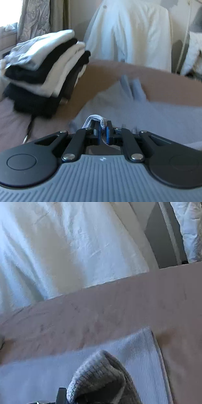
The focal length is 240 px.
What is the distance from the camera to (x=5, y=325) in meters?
0.74

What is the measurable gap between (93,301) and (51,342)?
0.634 ft

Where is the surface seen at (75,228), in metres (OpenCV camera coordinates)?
(-0.099, -0.314, 0.973)

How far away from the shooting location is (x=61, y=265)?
100.2 cm

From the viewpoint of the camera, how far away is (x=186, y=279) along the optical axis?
58.9 cm

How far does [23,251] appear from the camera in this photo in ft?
3.31

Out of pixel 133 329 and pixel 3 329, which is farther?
pixel 3 329

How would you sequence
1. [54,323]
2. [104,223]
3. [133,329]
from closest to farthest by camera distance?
1. [133,329]
2. [54,323]
3. [104,223]

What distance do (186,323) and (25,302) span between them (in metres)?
0.85

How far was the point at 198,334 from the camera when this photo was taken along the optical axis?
0.38 meters

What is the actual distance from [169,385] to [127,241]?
29.54 inches

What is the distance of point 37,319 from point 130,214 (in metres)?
0.64

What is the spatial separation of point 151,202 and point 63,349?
2.986 ft

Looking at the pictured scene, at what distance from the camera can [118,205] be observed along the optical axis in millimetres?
974

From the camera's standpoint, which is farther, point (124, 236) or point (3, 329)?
point (124, 236)

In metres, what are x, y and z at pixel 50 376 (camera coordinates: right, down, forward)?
(-0.085, 0.125, 0.392)

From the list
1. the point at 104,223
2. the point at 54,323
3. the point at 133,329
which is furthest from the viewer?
the point at 104,223

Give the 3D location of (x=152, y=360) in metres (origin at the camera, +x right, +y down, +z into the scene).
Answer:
(0.080, 0.085, 0.350)

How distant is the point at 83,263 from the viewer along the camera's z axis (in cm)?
100.2

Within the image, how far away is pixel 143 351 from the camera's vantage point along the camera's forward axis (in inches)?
14.85

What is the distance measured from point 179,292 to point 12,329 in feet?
1.58

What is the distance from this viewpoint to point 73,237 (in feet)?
3.22

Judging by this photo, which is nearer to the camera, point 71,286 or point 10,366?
point 10,366
